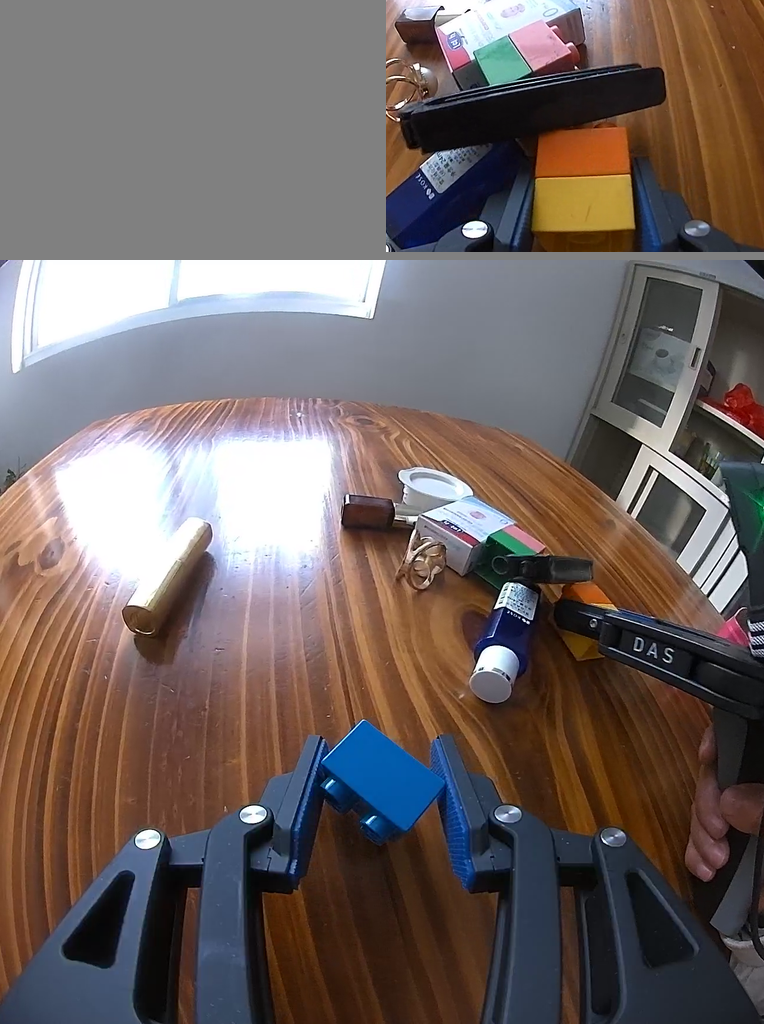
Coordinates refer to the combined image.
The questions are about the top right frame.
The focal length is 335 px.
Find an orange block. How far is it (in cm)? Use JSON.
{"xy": [581, 153], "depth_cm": 11.1}
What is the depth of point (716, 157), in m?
0.138
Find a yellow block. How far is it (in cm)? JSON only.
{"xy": [584, 214], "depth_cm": 9.7}
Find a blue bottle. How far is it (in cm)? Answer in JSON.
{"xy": [444, 191], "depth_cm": 11.7}
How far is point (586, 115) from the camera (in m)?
0.119
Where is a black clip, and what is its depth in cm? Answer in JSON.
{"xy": [537, 105], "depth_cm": 11.5}
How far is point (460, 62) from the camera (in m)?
0.159
